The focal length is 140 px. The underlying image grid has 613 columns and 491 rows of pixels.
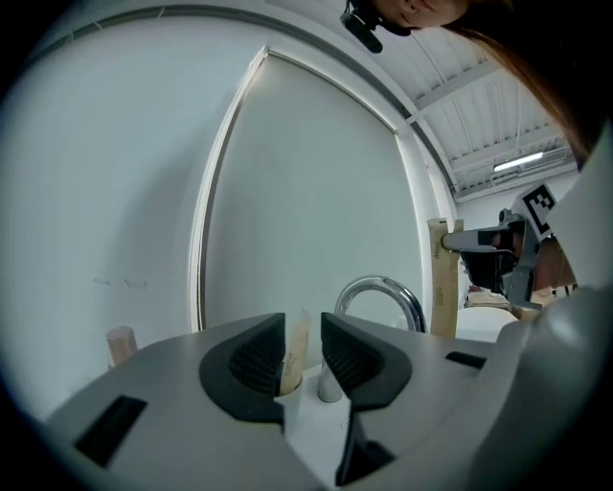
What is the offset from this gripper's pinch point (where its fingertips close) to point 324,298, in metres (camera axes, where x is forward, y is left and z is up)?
(0.388, -0.056, -0.143)

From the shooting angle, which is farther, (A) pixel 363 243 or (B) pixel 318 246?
(A) pixel 363 243

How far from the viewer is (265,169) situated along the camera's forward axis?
1.518ft

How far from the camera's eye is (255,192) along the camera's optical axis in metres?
0.43

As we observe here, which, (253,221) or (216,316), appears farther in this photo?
(253,221)

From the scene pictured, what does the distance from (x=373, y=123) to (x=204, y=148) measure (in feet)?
5.03

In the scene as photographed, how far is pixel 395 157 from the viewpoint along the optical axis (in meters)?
1.17

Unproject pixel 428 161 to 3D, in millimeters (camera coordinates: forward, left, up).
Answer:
(1686, -1920, 1299)

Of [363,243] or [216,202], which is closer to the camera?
[216,202]

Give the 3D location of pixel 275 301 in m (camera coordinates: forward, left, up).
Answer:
(0.411, 0.093, -0.172)

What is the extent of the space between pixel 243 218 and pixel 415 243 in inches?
51.41

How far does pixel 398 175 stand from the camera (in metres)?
1.11

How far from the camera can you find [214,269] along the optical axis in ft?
1.12

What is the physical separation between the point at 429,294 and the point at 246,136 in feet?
5.83

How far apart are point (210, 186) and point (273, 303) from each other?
1.263 ft

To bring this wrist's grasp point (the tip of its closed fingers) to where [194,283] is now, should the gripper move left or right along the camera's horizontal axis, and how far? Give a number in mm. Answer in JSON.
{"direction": "left", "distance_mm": 269}

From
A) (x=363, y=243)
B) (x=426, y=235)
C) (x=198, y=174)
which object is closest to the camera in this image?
(x=198, y=174)

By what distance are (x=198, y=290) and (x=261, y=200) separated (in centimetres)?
31.1

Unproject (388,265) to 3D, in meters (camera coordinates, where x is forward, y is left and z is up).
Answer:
(0.766, -0.473, -0.122)

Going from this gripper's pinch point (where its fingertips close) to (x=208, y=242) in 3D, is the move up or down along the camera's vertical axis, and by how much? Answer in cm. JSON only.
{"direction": "up", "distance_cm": 5.9}

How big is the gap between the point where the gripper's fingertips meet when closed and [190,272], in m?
0.31

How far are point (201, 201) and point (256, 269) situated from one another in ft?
0.76

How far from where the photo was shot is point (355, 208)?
674 mm

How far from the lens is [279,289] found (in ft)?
1.39

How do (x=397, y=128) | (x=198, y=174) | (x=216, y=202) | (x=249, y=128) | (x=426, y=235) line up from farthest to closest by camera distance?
(x=397, y=128), (x=426, y=235), (x=249, y=128), (x=216, y=202), (x=198, y=174)

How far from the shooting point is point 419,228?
47.25 inches

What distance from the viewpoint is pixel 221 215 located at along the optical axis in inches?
14.63
